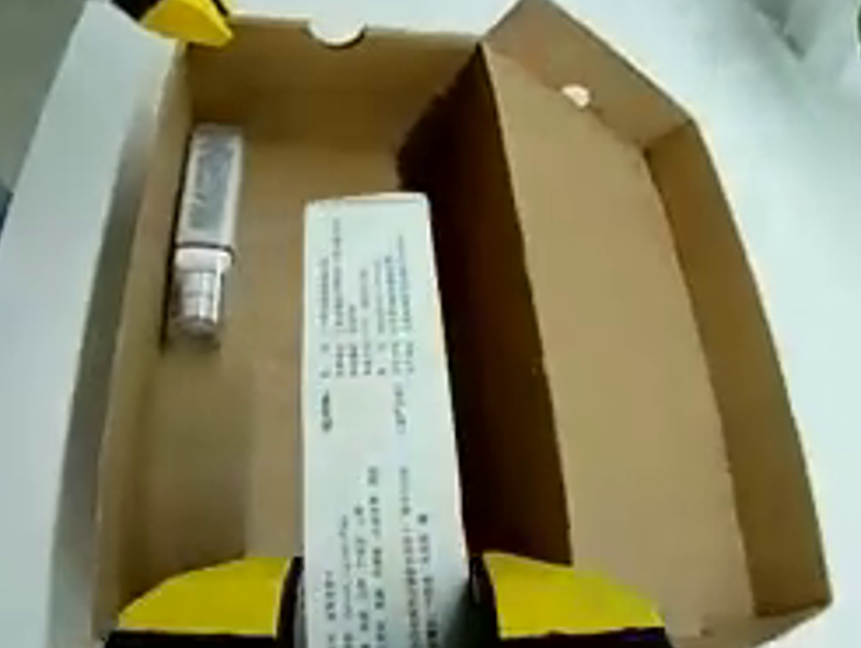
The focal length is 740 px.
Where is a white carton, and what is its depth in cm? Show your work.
Pixel: (379, 492)
Opposite edges: (307, 495), (461, 489)
Apparent size = √((461 − 307)² + (495 − 489)²) = 154 px
True size ≈ 2.6 cm
Depth = focal length × true size ÷ apparent size = 740 × 2.6 ÷ 154 = 12.5 cm
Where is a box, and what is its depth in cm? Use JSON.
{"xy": [631, 450], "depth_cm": 28.3}
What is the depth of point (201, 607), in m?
0.09
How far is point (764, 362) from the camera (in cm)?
34.3
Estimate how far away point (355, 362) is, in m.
0.13
